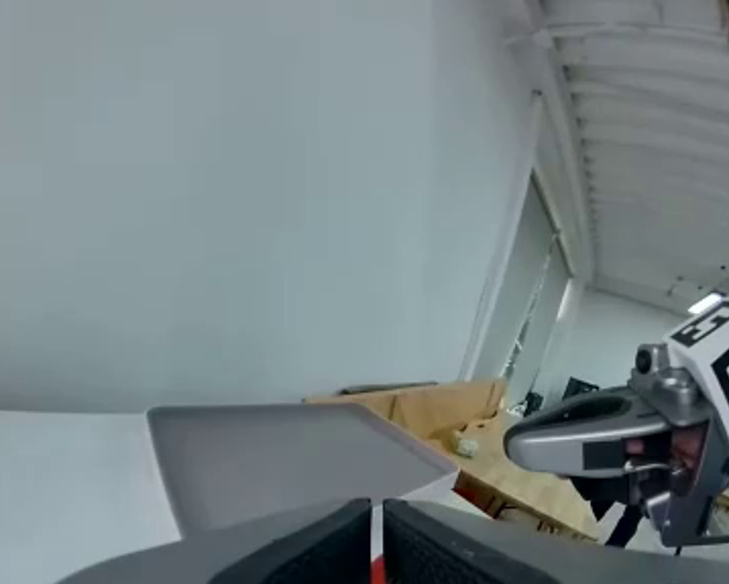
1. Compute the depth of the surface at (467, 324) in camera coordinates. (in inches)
55.1 inches.
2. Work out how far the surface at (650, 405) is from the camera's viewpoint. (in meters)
0.155 meters.
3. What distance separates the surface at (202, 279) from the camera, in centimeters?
54.4 centimeters.
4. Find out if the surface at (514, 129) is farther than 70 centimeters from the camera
Yes.
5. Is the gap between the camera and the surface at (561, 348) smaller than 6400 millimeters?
Yes.
